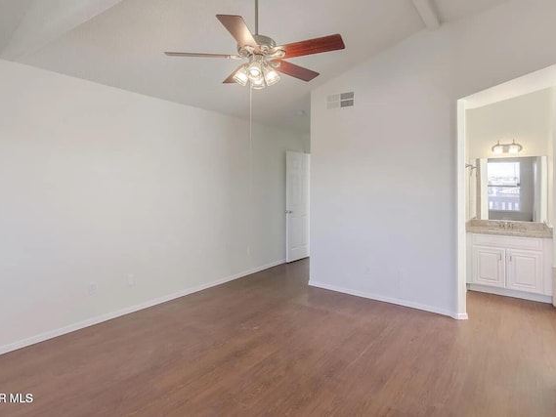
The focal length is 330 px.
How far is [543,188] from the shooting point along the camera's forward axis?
14.0ft

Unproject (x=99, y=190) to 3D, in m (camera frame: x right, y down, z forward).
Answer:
(-1.95, -0.19, 3.61)

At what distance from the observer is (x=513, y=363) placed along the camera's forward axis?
2.73 m

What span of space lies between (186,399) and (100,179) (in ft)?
8.10

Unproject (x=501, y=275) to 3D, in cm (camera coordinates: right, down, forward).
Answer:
(290, 87, 432)

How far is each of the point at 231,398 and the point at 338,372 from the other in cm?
87

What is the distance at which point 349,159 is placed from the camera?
4.52m

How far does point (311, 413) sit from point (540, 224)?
3.96 m

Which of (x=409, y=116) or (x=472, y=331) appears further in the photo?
(x=409, y=116)

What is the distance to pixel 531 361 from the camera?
275cm

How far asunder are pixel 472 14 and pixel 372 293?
332cm

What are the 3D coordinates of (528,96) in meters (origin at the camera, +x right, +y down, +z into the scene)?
(3.25, -1.46, 4.32)

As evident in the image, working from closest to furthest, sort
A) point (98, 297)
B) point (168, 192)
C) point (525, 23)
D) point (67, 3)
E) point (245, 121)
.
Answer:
point (67, 3) < point (525, 23) < point (98, 297) < point (168, 192) < point (245, 121)

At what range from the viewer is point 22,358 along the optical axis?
2850 millimetres

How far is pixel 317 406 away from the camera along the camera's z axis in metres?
2.22

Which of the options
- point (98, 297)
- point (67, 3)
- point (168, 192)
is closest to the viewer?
point (67, 3)

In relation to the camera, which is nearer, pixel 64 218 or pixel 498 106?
pixel 64 218

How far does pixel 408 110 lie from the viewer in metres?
3.99

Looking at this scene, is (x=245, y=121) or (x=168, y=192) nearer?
(x=168, y=192)

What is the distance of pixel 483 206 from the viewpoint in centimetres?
470

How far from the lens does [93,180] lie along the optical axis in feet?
11.6

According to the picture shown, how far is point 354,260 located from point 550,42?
2.99m

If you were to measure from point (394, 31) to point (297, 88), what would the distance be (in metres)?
1.42
